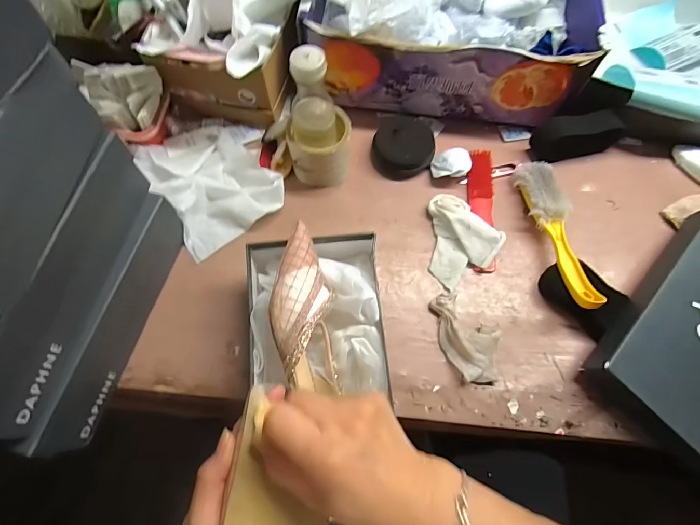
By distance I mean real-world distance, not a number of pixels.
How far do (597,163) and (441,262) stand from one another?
310mm

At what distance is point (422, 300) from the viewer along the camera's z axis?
0.53 m

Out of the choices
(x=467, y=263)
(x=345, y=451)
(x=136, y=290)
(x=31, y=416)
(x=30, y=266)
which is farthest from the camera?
(x=467, y=263)

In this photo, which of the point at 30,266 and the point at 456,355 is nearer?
the point at 30,266

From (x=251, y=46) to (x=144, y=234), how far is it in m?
0.28

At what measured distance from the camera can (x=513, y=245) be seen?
56.0 centimetres

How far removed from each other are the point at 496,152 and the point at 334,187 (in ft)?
0.86

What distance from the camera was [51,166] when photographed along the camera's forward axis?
33.9 cm

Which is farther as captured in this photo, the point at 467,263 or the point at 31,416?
the point at 467,263

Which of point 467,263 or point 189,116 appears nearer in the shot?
point 467,263

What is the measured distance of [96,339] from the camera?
43.1 cm

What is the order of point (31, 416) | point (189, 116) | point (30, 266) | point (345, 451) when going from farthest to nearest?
point (189, 116) > point (31, 416) > point (30, 266) > point (345, 451)

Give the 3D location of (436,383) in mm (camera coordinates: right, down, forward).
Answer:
(108, 150, 484)

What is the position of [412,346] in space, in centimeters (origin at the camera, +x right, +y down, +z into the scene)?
(8.0, 10.8, 50.2)

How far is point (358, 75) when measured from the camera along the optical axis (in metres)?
0.57

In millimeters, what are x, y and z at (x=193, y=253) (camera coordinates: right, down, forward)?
(-220, -12, 550)

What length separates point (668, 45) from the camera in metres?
0.65

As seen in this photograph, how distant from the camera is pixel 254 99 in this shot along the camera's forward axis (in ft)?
1.92

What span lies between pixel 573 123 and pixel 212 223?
1.789ft

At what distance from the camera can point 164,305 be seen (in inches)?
20.47

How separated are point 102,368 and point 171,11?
479mm

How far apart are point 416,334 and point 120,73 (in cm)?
54.2

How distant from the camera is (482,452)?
2.596 feet
